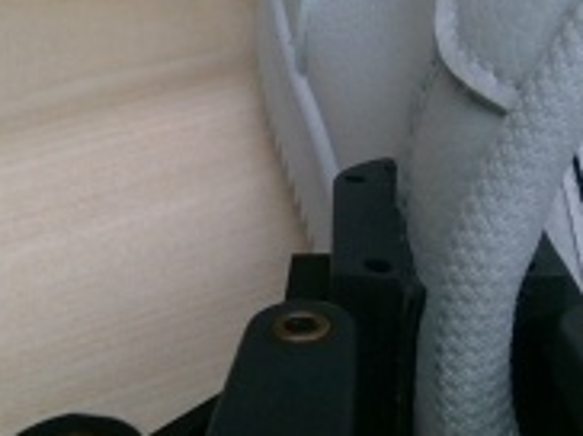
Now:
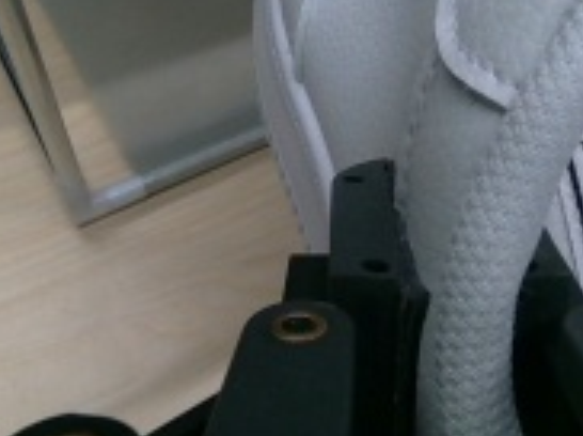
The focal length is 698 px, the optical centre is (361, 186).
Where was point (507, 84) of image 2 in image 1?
moved
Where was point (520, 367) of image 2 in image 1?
on the gripper
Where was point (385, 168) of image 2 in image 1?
on the gripper
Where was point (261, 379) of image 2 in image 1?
on the gripper
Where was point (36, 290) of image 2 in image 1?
out of view
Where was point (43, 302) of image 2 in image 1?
out of view
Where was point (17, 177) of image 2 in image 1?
out of view
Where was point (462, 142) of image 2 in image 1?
moved
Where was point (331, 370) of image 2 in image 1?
on the gripper
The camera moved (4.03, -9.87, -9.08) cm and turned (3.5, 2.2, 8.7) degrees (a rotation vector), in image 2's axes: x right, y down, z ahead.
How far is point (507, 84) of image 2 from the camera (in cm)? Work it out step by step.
Match in image 1: it moved, so can't triangulate
Depth ≈ 7.8 cm
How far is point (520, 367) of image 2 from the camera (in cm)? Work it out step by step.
Match in image 1: it moves with the camera, so can't triangulate
Depth ≈ 7.8 cm
